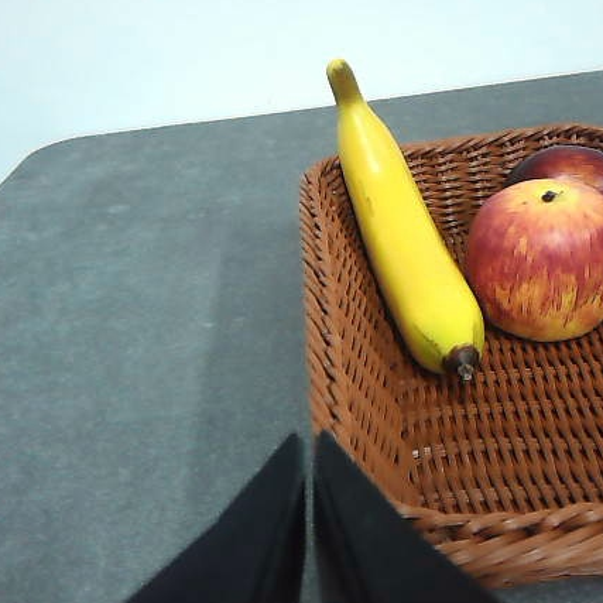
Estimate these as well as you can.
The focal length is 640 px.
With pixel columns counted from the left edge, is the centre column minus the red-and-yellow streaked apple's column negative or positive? negative
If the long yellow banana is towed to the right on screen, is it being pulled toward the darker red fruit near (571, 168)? yes
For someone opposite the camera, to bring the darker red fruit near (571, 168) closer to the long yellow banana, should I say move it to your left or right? right
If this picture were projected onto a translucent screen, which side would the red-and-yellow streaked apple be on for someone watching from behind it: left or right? left
